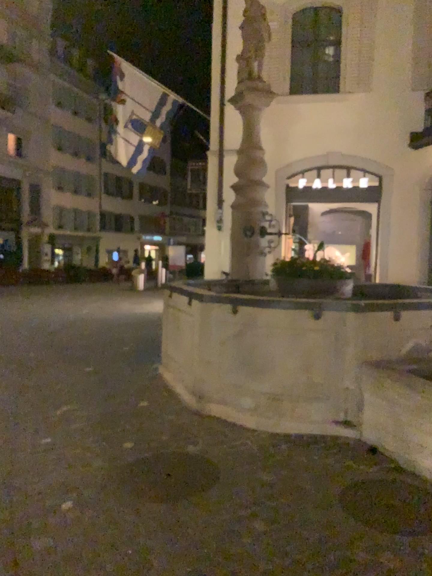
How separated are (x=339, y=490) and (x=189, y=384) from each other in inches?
75.3

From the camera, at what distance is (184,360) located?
15.3 feet

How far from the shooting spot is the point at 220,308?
14.5 ft

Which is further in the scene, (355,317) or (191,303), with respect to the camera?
(191,303)

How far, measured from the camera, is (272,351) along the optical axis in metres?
4.11

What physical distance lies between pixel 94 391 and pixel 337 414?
2.42 m

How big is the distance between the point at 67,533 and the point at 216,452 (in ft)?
4.12

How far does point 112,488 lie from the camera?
3.14 meters

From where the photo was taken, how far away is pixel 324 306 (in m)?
4.00

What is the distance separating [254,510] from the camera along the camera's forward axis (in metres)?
2.86

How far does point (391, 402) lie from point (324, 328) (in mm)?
799

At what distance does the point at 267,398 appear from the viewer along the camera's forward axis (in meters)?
4.13

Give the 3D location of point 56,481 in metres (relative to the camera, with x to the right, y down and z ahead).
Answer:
(-1.07, 1.34, 3.26)

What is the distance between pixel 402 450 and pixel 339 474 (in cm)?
52

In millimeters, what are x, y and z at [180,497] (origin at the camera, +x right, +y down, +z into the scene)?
(-218, 1341, 3010)

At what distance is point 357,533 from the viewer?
104 inches

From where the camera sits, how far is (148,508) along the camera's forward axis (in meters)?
2.89

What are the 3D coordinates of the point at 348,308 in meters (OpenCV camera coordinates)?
(1.10, 0.22, 3.98)

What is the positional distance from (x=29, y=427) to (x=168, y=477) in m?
1.56
